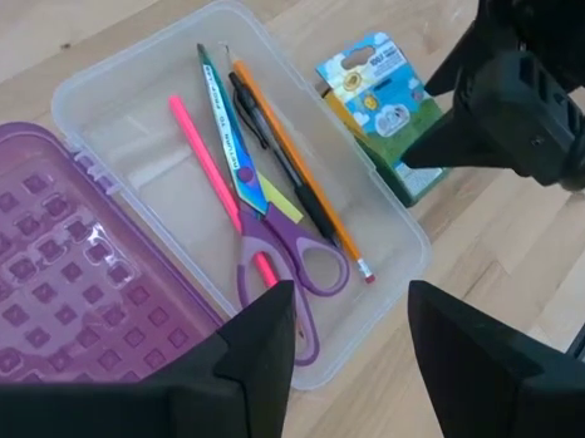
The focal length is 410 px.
Which way should the wrist camera pan, right or left, to push the purple studded case at [25, 276] out of the image soonest? Answer: Right.
Suppose a light puff of air blows the pink pencil at [203, 158] slightly toward the camera's left. Do the pink pencil at [203, 158] and the orange pencil at [310, 178] end up further apart or closer together? Answer: Further apart.
Suppose the orange pencil at [310, 178] slid a tiny bit right within the picture. Would its on-screen distance from the pink pencil at [203, 158] grow? Answer: Yes.
